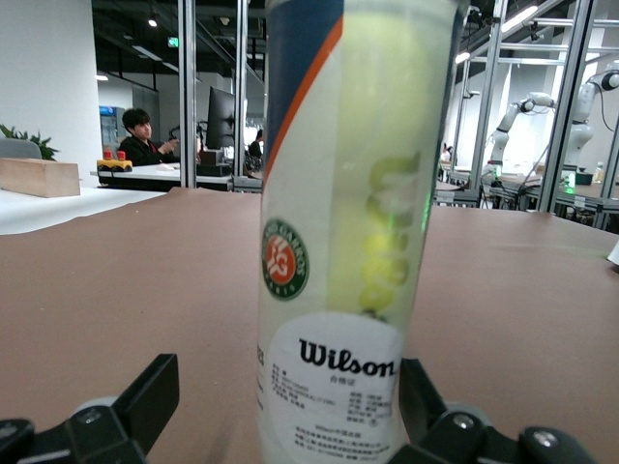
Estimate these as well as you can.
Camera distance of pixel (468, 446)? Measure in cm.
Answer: 9.4cm
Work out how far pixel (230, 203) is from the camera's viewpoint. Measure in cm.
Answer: 101.2cm
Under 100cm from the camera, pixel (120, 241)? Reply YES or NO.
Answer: YES
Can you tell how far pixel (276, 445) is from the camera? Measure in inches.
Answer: 6.0in
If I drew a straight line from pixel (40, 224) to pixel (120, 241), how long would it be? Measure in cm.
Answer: 24.7cm
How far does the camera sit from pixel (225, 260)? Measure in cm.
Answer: 52.0cm
